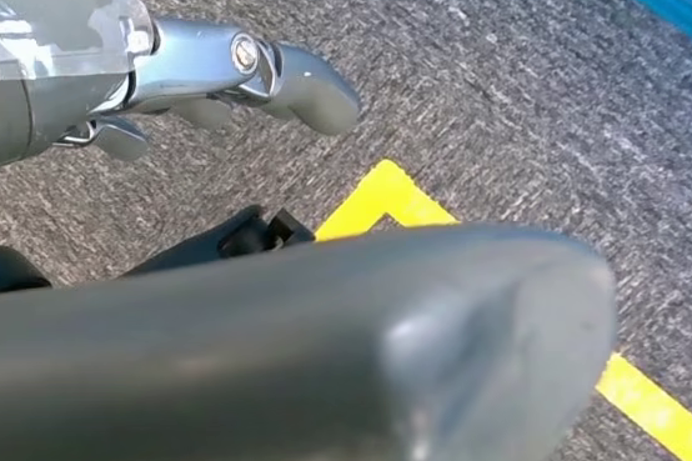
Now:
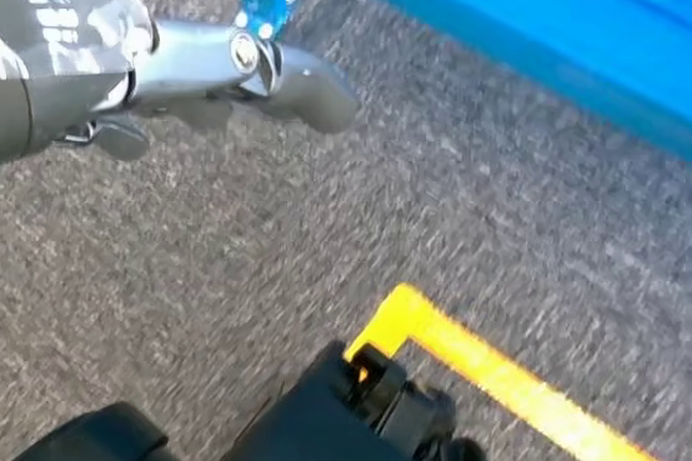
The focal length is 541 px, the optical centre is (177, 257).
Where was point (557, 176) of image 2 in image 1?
[570, 48]
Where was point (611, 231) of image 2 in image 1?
[614, 111]
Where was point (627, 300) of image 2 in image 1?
[614, 185]
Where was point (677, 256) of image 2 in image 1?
[678, 141]
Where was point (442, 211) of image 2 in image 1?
[439, 83]
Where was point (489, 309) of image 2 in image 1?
[470, 188]
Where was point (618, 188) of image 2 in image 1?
[634, 64]
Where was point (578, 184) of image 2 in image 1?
[591, 58]
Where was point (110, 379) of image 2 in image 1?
[94, 240]
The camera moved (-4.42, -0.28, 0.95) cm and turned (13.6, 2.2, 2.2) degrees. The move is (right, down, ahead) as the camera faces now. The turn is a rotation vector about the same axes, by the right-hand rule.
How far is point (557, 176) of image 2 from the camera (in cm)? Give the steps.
In image 1: (570, 48)
Lens distortion: small
Corrected for the turn = (570, 48) rotated by (-13.6, -2.2, -2.2) degrees = (511, 176)
Disparity in x = 511 - 557 = -46 px
Pixels from centre = 511 - 177 = 334 px
Depth = (focal length * move right - pixels from centre * move ahead) / disparity = (541 * (-4.42) - 334 * 0.95) / (-46) = (-2391.22 - 317.3) / (-46) = -2708.52 / (-46) = 58.9 cm
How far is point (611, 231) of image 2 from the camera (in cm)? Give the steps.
In image 1: (614, 111)
Lens distortion: too large to triangulate
Estimated depth ~ 56.1 cm
